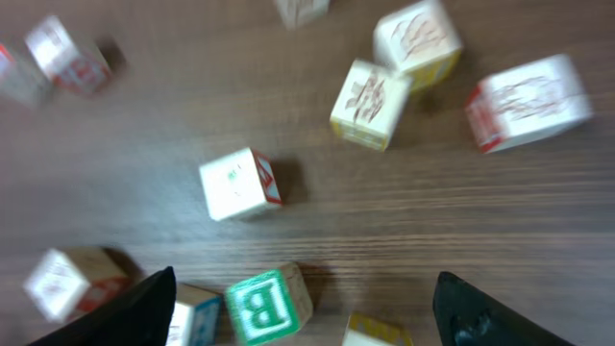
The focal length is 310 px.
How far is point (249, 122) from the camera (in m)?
0.196
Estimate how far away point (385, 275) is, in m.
0.163
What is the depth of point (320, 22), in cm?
19.6
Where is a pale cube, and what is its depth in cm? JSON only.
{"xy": [368, 109], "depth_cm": 15.0}
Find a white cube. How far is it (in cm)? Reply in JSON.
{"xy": [528, 102], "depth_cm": 13.3}
